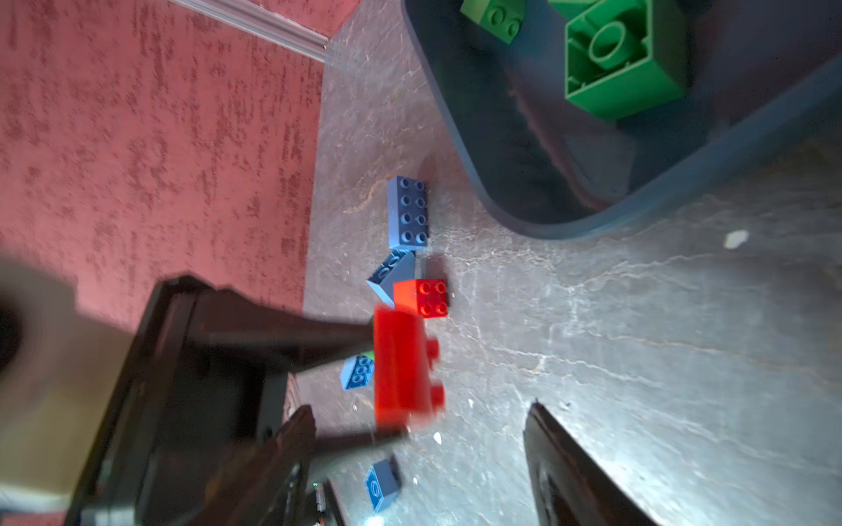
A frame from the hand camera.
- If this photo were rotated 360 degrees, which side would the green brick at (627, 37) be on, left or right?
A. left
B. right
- B
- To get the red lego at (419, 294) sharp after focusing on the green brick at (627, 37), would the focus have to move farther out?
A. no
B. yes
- B
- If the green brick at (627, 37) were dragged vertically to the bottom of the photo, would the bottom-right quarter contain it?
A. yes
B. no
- A
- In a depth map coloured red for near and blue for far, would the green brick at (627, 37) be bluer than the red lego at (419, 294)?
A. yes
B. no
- B
